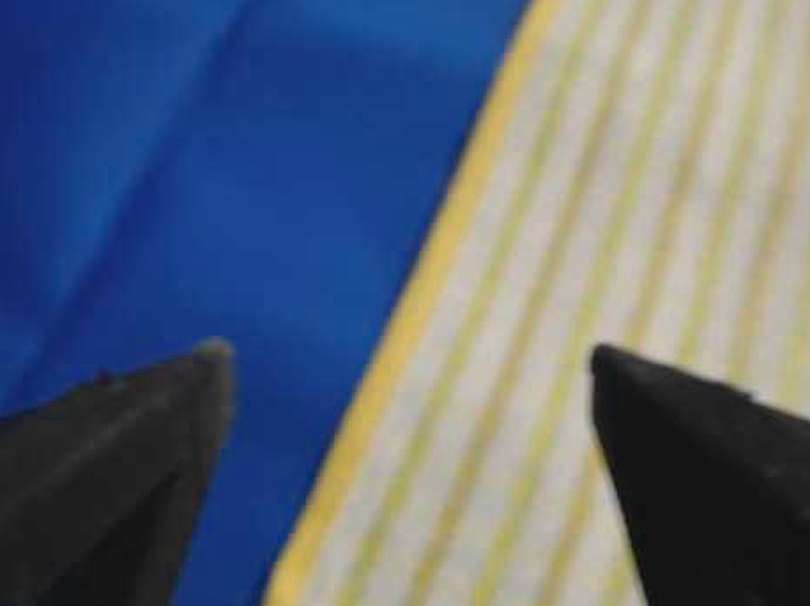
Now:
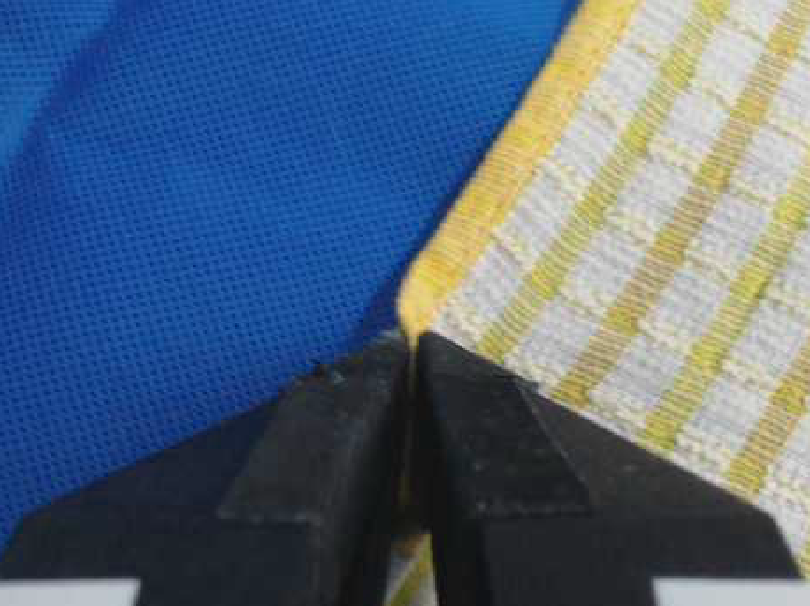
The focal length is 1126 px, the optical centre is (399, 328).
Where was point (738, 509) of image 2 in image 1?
on the gripper
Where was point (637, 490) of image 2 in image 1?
on the gripper
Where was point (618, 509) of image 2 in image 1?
on the gripper
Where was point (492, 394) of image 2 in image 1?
on the gripper
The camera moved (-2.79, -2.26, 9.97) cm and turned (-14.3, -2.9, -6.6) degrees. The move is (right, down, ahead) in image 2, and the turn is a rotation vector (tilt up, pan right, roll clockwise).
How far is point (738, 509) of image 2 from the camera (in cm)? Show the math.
Same point in image 1: it moves with the camera, so can't triangulate
Depth ≈ 9.1 cm
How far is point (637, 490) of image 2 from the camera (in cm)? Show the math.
Same point in image 1: it moves with the camera, so can't triangulate
Depth ≈ 9.8 cm
